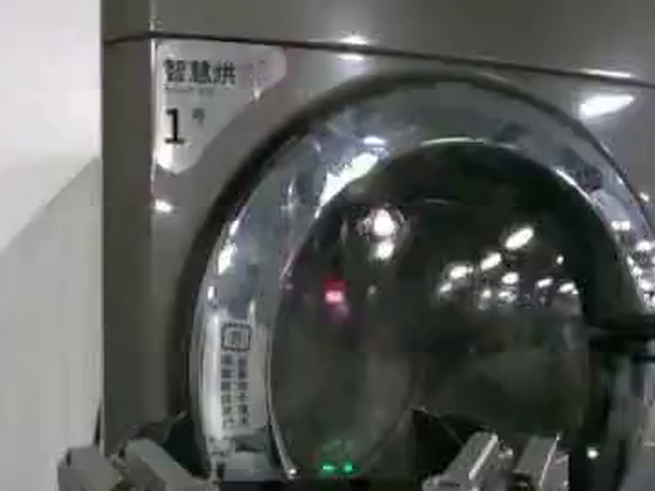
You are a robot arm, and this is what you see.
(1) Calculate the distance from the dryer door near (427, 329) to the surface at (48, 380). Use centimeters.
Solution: About 88.1 cm.
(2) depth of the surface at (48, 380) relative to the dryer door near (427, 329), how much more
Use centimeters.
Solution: About 53.9 cm.
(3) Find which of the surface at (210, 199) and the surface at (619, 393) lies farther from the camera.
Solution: The surface at (619, 393).
